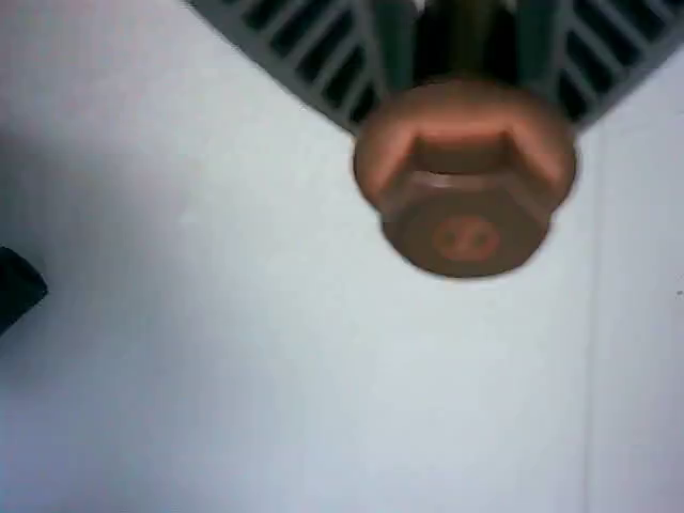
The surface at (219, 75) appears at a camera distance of 11.3 inches.
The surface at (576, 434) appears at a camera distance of 11.2 inches.
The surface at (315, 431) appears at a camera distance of 11.3 inches.
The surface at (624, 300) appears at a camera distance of 11.2 inches.
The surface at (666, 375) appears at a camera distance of 11.2 inches.
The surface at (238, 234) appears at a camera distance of 11.3 inches.
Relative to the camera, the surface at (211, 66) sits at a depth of 11.3 inches.
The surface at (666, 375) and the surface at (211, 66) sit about 12.7 inches from each other.
